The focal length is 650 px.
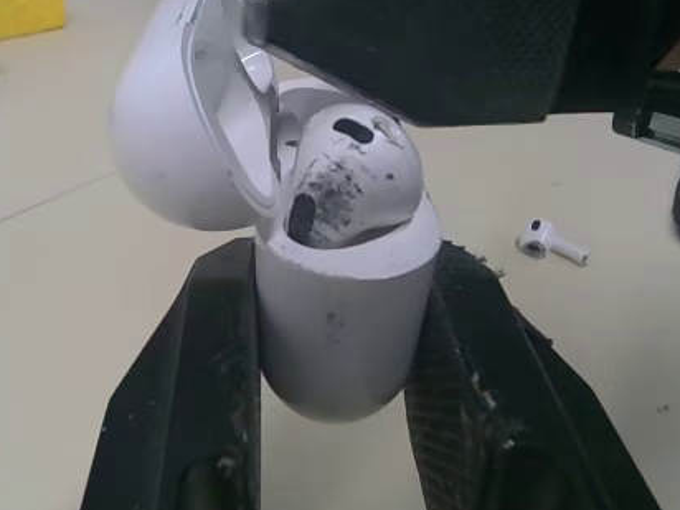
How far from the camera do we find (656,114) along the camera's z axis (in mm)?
114

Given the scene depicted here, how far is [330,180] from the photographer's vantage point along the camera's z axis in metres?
0.07

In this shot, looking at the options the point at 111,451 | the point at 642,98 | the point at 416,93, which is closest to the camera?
the point at 111,451

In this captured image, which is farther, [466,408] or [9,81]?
[9,81]

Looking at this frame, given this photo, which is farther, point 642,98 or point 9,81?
point 9,81

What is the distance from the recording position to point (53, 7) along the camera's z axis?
20.93 inches

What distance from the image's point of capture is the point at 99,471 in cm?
6.0

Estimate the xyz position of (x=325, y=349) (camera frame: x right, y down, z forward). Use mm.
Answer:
(-2, 10, 71)

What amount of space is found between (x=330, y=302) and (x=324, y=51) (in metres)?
0.03

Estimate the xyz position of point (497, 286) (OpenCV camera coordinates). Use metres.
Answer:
(0.018, 0.004, 0.079)

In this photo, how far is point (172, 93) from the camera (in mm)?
64

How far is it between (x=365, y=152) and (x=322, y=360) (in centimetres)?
2.3

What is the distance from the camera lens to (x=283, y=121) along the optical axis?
0.08 meters

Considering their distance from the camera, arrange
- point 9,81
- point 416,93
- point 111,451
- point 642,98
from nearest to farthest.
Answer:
point 111,451 < point 416,93 < point 642,98 < point 9,81

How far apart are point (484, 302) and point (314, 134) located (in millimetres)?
26

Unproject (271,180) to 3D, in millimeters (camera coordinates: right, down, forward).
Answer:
(-8, -8, 71)

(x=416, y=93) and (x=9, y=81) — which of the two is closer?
(x=416, y=93)

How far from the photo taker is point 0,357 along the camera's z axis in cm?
21.6

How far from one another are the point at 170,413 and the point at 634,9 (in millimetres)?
90

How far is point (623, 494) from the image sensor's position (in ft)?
0.21

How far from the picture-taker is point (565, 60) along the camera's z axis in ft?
0.32
